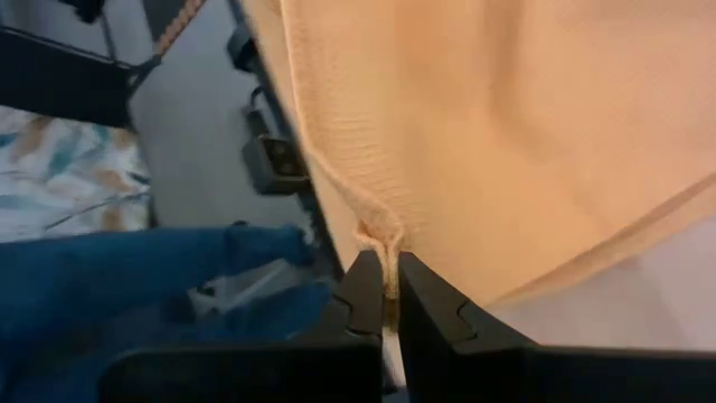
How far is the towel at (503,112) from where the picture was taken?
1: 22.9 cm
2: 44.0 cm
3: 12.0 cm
1: 22.9 cm
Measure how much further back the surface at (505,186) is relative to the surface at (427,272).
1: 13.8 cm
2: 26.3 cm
1: 13.8 cm
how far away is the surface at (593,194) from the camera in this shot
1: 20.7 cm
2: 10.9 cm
1: 20.7 cm
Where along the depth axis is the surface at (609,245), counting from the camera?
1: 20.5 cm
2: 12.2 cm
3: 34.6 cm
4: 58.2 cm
1: 20.5 cm
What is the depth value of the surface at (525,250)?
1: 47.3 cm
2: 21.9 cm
2: 21.9 cm
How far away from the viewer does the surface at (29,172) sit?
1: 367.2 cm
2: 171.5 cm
2: 171.5 cm
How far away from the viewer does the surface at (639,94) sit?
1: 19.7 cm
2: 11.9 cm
1: 19.7 cm
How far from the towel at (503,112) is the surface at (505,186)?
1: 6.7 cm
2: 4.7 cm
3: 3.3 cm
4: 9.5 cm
2: 4.7 cm
